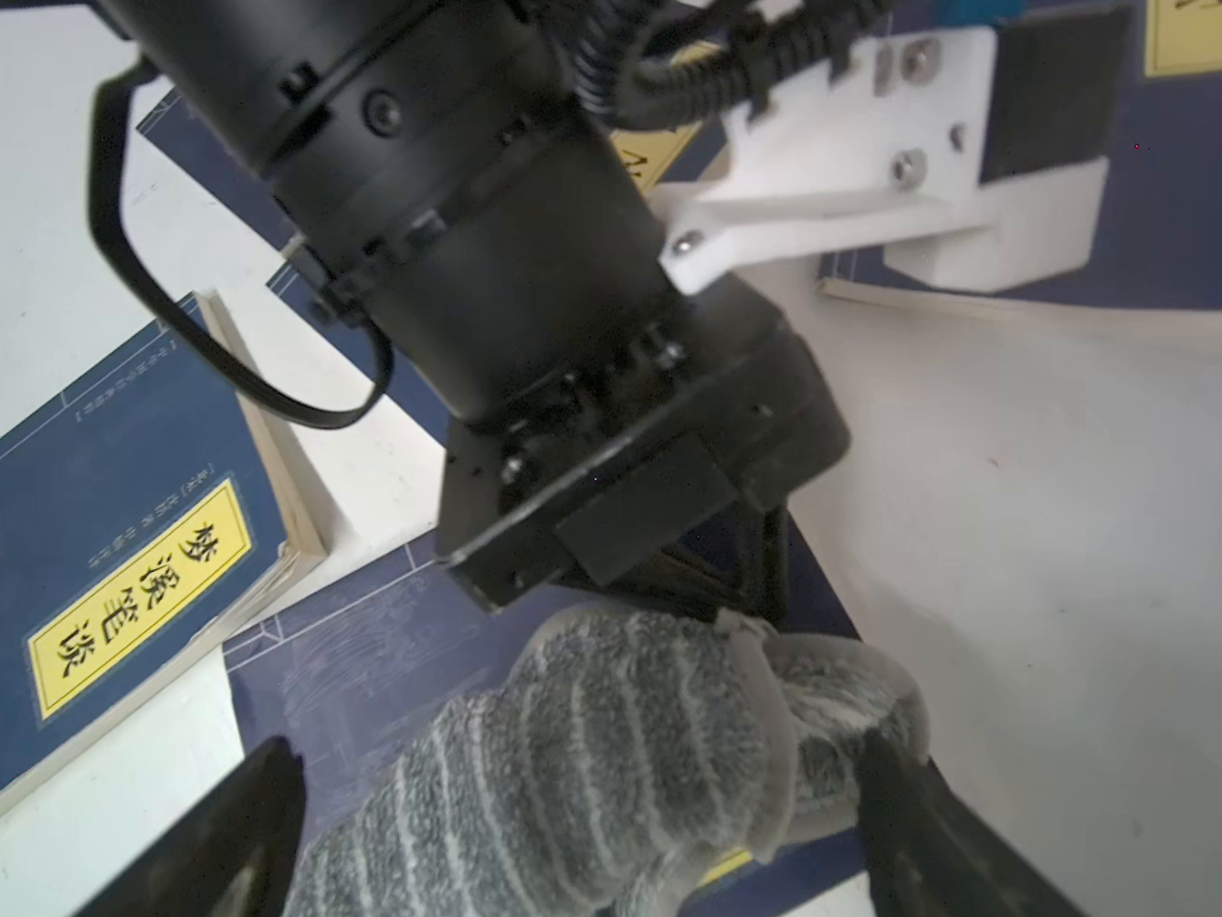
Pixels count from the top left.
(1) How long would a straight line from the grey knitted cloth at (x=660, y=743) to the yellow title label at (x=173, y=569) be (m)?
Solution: 0.194
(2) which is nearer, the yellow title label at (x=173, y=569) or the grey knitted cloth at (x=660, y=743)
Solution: grey knitted cloth
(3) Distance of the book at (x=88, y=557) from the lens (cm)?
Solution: 23.7
